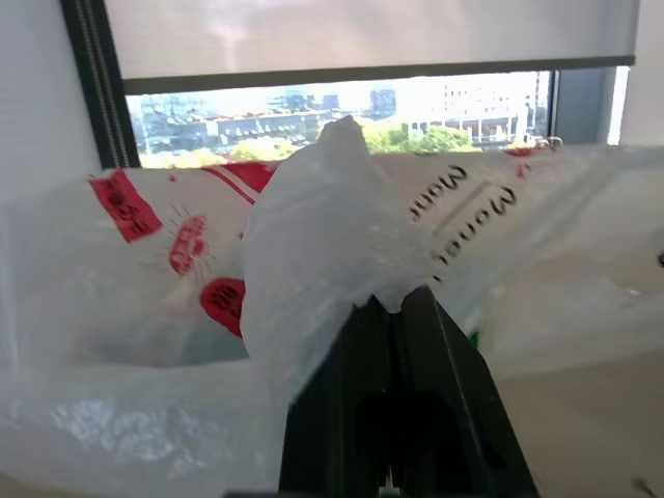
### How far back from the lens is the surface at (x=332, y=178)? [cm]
9.8 centimeters

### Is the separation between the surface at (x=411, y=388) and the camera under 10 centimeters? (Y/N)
Y

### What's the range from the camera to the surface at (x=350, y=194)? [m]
0.095 meters

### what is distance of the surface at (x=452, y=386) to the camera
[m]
0.062 meters

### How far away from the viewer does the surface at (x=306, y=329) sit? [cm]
7.7 centimeters

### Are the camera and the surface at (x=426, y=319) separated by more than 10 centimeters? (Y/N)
N

